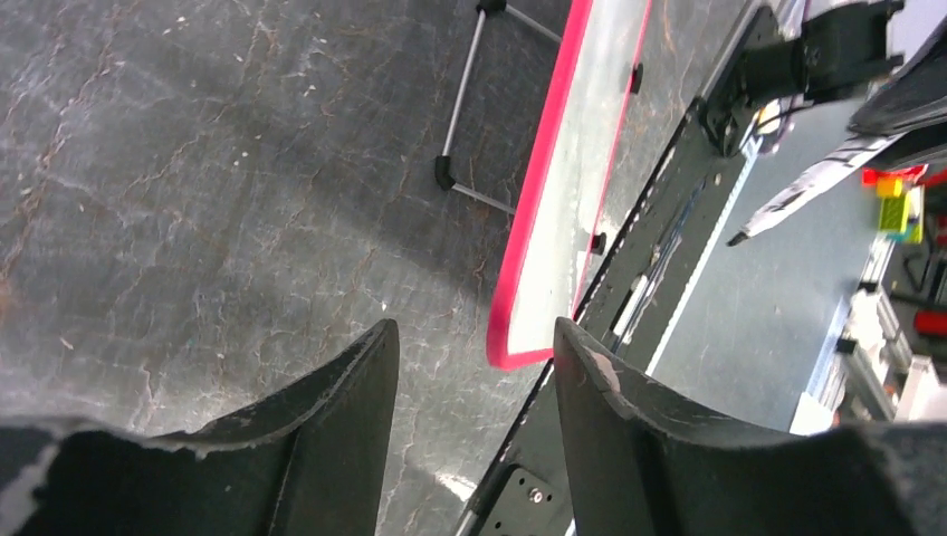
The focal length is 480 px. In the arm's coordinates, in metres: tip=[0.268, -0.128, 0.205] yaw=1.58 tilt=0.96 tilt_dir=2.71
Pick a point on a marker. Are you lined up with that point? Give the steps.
Marker: pixel (857, 151)
Where the gripper would land if lowered straight down: (322, 286)
Error right in the image ≈ 0.125 m
Error up in the image ≈ 0.058 m
Image right, in the arm's axes = (cos(yaw), sin(yaw)) = (cos(1.58), sin(1.58)) = (-0.009, 1.000)
Image up, in the arm's axes = (-sin(yaw), cos(yaw)) = (-1.000, -0.009)
Move = error right × image right + error up × image up = 0.125 × (-0.009, 1.000) + 0.058 × (-1.000, -0.009) = (-0.059, 0.124) m
New position = tip + move = (0.268, -0.128) + (-0.059, 0.124) = (0.209, -0.004) m
Distance to move = √((-0.059)² + 0.124²) = 0.137 m
Lined up (within 0.02 m)? 0.137 ≥ 0.02, so no
